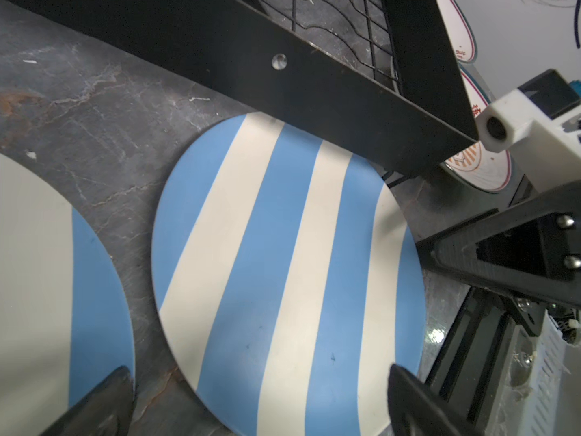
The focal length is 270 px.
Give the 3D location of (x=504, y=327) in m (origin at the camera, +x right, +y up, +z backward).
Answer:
(0.204, -0.099, -0.286)

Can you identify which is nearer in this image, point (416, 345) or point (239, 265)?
point (239, 265)

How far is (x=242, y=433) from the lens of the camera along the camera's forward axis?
12.5 cm

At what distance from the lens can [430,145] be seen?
0.201 meters

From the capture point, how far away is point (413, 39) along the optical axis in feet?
0.945

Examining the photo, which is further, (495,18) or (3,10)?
(495,18)

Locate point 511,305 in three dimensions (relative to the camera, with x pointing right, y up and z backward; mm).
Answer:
(216, -81, -294)

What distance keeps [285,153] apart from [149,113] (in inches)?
3.66

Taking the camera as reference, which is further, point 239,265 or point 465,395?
point 465,395

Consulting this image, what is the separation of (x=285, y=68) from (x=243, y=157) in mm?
56

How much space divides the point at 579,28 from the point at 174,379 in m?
0.689

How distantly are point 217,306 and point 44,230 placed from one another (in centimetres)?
8.7

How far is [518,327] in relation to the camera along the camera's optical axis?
0.296 metres

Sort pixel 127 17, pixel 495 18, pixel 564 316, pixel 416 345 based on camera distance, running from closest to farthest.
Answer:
pixel 127 17 → pixel 416 345 → pixel 564 316 → pixel 495 18

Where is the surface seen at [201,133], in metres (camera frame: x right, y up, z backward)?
(-0.059, 0.052, -0.176)

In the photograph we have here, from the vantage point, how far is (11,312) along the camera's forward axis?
0.328 ft

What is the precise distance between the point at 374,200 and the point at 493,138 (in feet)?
0.323

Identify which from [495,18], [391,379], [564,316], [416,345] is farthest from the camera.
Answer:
[495,18]

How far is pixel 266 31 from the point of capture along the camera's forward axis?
13.2 centimetres

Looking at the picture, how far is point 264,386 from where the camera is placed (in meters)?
0.145

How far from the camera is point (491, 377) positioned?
24.8cm

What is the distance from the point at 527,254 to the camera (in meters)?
0.198
